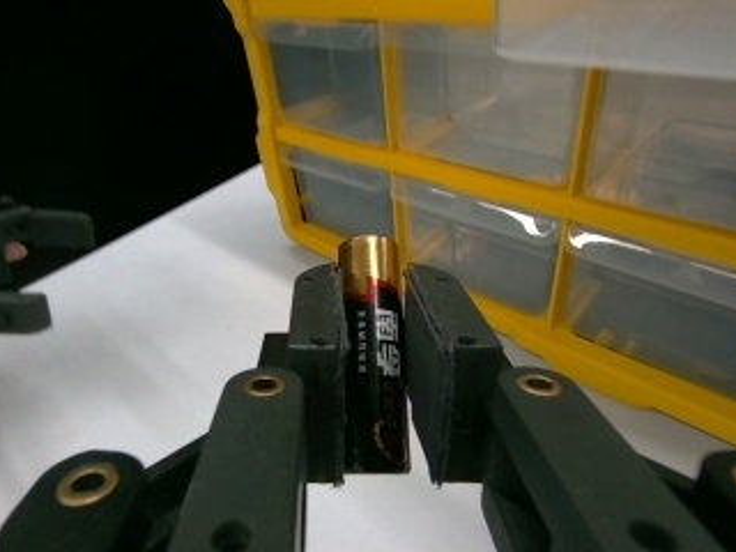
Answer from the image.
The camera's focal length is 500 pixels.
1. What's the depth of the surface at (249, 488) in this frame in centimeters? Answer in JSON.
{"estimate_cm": 4.9}
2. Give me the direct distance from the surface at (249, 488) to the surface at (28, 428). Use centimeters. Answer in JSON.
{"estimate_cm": 37.6}
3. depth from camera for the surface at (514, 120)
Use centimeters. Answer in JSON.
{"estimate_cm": 27.4}
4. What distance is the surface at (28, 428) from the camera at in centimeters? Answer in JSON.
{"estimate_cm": 33.4}
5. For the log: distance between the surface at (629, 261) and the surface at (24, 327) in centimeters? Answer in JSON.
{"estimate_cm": 31.5}
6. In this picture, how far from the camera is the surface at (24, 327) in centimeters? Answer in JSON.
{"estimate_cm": 25.3}
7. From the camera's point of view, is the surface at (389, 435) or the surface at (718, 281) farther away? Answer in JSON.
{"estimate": "surface at (718, 281)"}
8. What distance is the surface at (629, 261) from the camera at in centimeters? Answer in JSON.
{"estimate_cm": 25.9}
